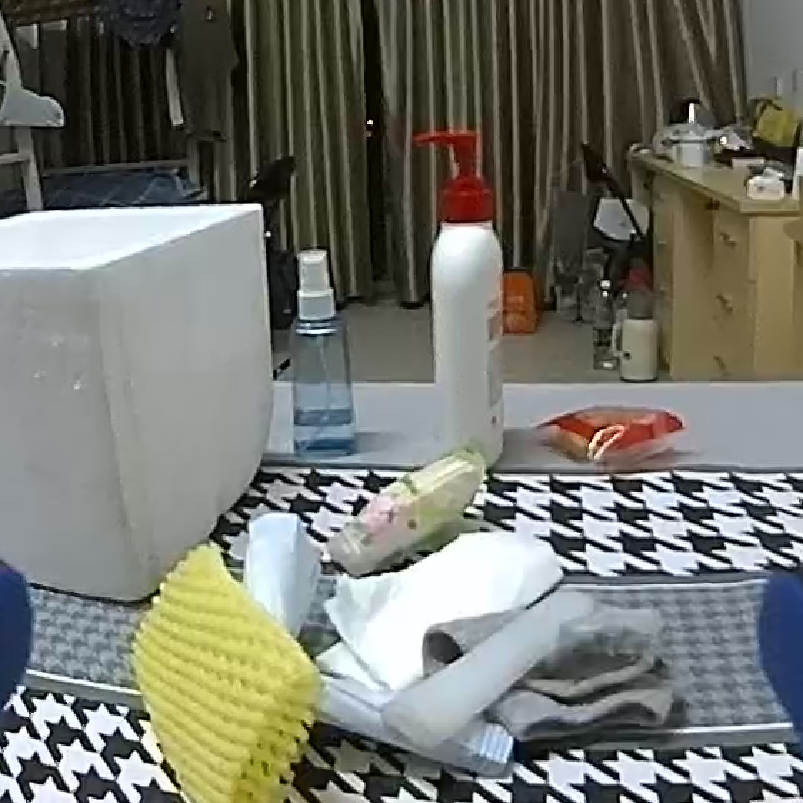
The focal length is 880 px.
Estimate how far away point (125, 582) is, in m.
0.378
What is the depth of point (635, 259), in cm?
326.4
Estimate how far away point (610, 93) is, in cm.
381.8
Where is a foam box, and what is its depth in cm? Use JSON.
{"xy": [62, 375], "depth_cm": 35.6}
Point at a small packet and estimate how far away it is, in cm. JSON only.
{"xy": [609, 433], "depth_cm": 51.4}
